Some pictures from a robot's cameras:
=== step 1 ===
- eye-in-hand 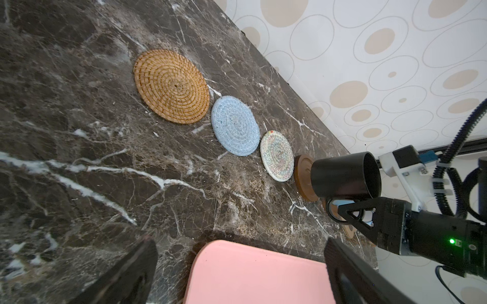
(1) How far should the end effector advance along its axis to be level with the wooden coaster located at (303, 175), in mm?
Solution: 277 millimeters.
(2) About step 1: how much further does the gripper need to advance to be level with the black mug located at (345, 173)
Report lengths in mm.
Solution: 190 millimeters.
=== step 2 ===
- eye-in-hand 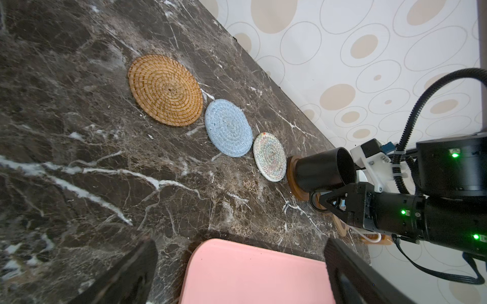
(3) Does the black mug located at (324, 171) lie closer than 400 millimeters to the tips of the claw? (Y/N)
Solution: Y.
